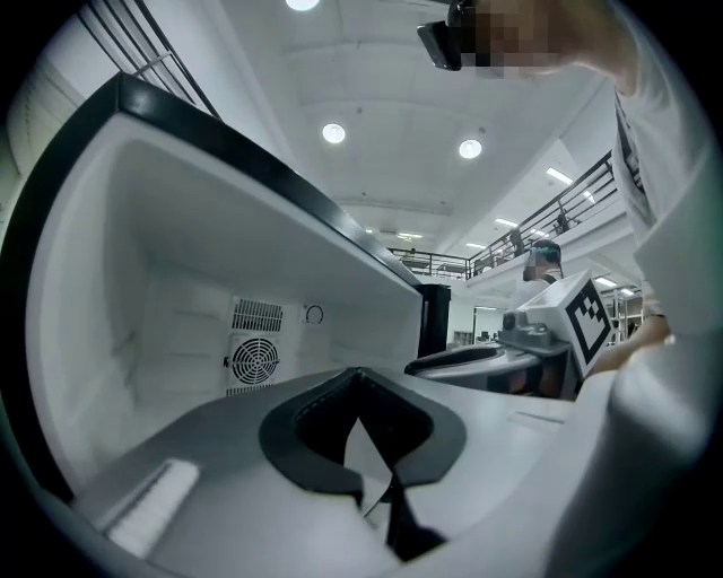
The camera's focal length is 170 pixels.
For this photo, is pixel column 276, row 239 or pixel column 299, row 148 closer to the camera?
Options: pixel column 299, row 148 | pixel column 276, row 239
pixel column 276, row 239
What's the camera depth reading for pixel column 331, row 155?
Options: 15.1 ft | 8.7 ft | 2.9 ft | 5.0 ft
15.1 ft
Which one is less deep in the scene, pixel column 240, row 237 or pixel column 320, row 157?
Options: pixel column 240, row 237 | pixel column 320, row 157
pixel column 240, row 237
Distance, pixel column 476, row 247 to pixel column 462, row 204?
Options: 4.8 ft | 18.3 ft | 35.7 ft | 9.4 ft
9.4 ft
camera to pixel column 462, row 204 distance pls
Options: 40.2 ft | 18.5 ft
18.5 ft
